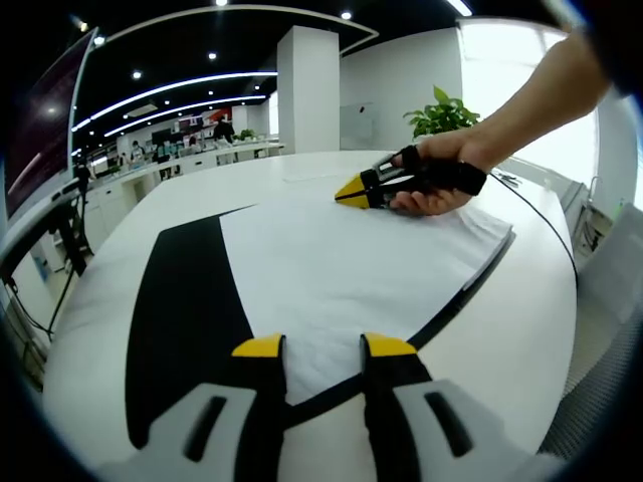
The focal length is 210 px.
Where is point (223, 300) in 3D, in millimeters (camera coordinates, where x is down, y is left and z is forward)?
(48, 81, 153)

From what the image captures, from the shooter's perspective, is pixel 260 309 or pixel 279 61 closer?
pixel 260 309

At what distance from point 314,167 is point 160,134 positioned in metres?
5.598

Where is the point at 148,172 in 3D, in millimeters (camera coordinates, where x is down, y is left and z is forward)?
(-765, 1949, 1648)

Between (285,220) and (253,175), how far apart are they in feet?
1.265

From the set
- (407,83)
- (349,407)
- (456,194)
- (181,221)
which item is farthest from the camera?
(407,83)

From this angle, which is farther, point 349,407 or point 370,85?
point 370,85

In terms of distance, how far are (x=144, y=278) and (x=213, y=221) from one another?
148mm

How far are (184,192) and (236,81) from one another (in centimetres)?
631.1

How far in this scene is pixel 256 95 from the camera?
17.852ft

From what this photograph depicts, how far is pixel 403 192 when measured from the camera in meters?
0.249

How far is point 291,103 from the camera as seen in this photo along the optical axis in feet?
7.821

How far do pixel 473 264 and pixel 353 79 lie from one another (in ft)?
13.375

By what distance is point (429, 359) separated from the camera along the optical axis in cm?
10.5

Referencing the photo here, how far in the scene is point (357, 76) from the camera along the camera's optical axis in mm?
2875

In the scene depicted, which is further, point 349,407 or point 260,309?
point 260,309

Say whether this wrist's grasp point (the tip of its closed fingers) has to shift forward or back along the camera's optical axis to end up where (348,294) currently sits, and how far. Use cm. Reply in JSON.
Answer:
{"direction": "forward", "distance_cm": 4.0}

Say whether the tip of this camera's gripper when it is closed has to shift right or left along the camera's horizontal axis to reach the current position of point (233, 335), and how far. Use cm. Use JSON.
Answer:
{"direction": "left", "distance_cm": 6.5}

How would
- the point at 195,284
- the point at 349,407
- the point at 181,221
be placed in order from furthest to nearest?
the point at 181,221 > the point at 195,284 > the point at 349,407

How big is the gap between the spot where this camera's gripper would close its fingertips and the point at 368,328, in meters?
0.028

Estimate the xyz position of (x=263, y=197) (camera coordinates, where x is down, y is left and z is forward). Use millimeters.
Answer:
(-83, 114, 384)

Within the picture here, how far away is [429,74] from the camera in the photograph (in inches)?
73.46

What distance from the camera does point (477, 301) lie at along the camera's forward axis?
0.461 feet

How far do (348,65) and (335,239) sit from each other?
4.308 metres

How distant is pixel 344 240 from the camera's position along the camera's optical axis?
0.735 ft

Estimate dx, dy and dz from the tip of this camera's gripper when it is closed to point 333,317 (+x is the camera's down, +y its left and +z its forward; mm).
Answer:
(-6, -3, 22)

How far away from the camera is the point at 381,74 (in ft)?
8.160
